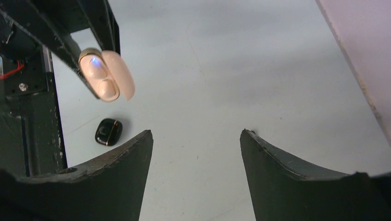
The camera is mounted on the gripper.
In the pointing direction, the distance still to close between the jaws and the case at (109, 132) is 12cm.
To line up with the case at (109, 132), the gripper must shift left.
